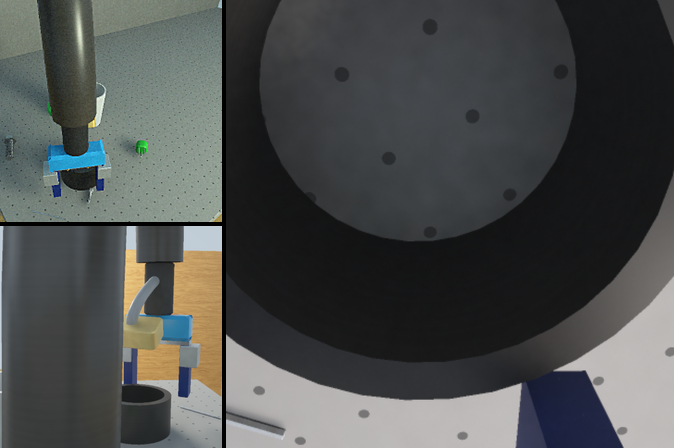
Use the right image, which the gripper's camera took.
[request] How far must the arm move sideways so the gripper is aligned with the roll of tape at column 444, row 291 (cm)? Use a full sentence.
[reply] To line the gripper up with the roll of tape at column 444, row 291, it needs to move 1.8 centimetres right.
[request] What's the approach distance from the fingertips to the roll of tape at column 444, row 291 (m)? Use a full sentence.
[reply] The along-axis distance from the fingertips to the roll of tape at column 444, row 291 works out to 0.008 metres.
